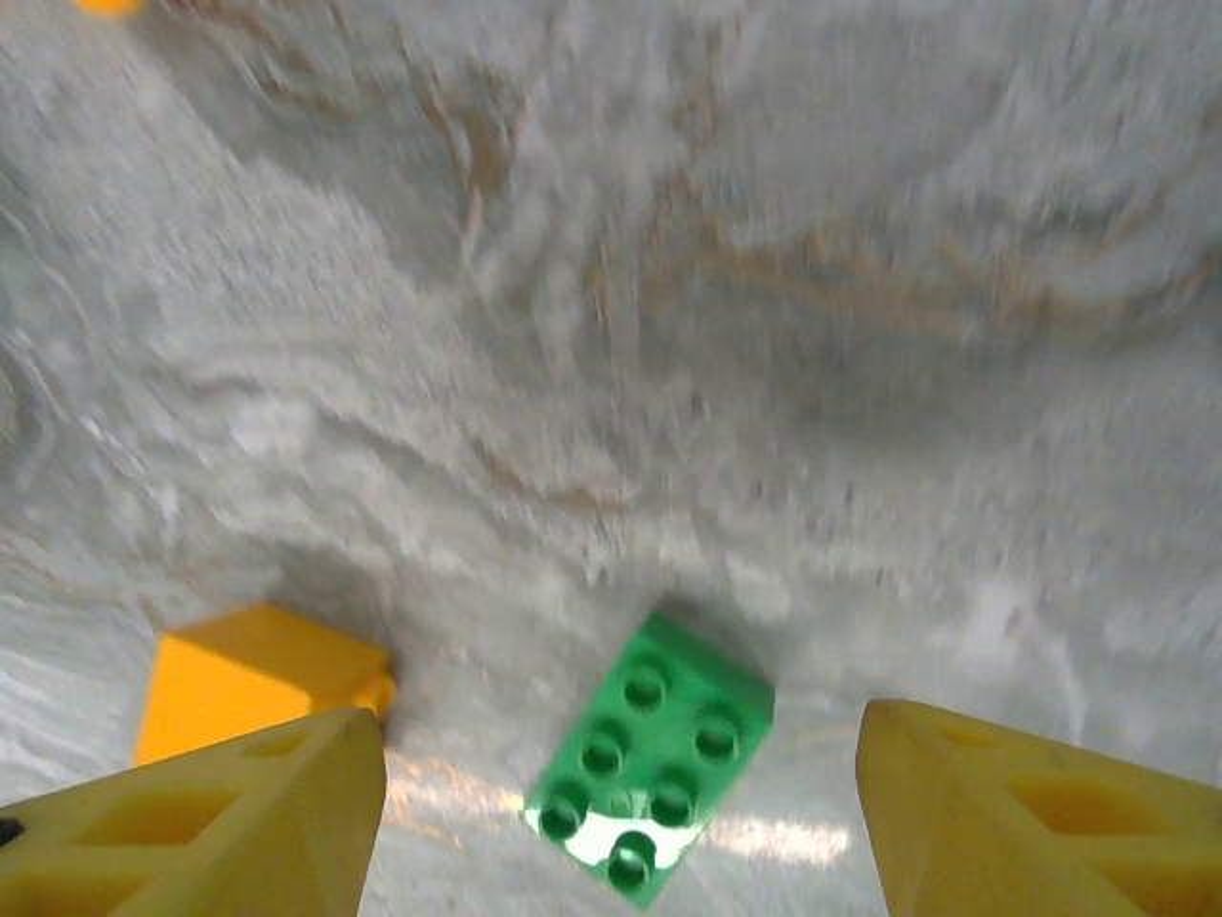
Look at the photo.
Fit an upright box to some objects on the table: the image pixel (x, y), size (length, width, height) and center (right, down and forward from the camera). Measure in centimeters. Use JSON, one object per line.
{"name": "green toy brick", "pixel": [657, 747], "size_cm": [4.8, 3.1, 2.3], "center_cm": [0.9, 6.0, 15.3]}

